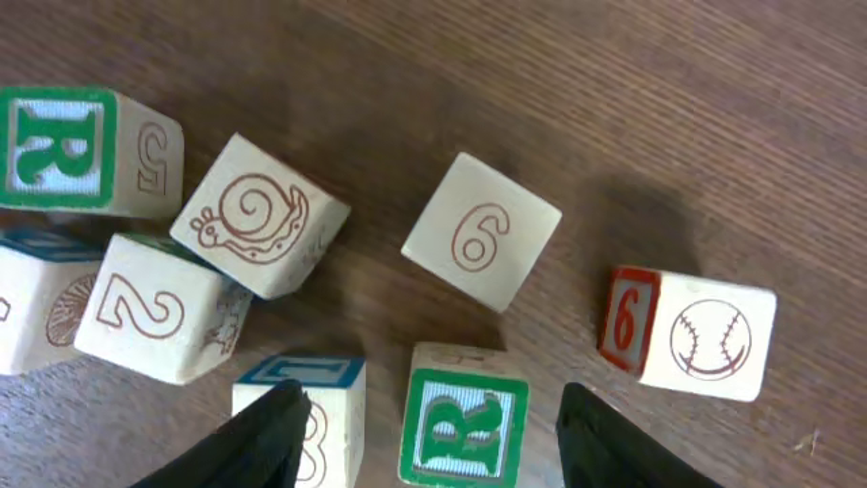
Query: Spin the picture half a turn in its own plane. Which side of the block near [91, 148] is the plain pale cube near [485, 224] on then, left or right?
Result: left
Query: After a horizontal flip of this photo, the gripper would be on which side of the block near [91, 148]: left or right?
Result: left
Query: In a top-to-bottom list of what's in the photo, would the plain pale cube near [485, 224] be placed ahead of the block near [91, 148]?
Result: no
